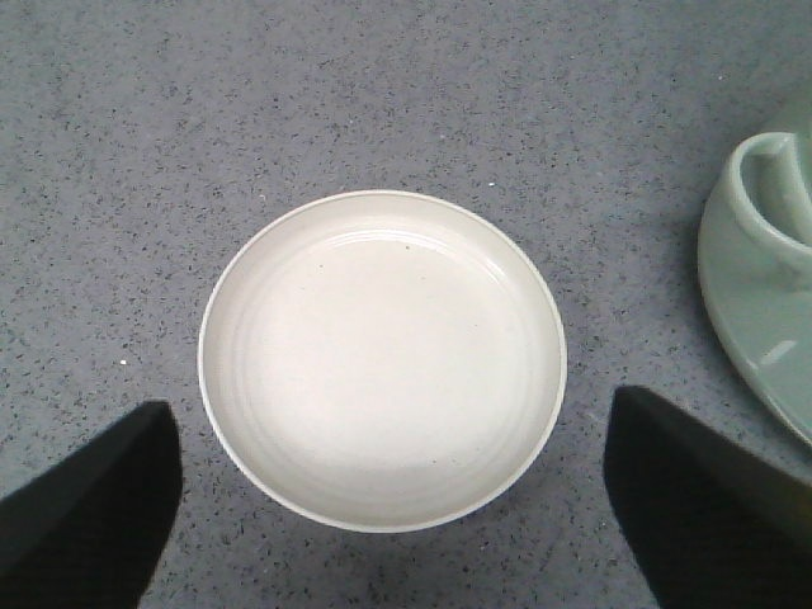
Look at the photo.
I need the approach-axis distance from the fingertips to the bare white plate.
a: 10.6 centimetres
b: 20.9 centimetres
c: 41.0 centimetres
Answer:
b: 20.9 centimetres
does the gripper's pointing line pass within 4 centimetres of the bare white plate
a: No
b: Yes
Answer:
a: No
